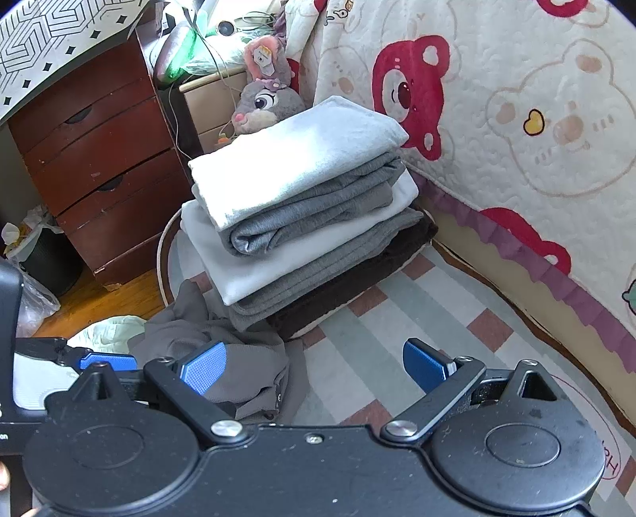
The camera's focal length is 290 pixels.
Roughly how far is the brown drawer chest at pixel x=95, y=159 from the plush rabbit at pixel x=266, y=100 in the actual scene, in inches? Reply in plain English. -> Measured point to point, the brown drawer chest at pixel x=95, y=159 and the plush rabbit at pixel x=266, y=100 are 17.8 in apart.
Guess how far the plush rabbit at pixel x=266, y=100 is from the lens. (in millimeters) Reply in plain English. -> The plush rabbit at pixel x=266, y=100 appears at a camera distance of 672 mm.
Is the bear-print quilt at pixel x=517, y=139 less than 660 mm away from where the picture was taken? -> Yes.
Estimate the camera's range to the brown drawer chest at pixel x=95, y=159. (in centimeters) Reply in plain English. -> Along the camera's viewing axis, the brown drawer chest at pixel x=95, y=159 is 45.9 cm out.
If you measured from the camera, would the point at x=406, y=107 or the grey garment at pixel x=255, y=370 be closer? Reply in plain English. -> Measured from the camera, the closer of the point at x=406, y=107 and the grey garment at pixel x=255, y=370 is the grey garment at pixel x=255, y=370.
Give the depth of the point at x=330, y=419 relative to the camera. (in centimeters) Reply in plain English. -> The estimated depth of the point at x=330, y=419 from the camera is 37.8 cm.
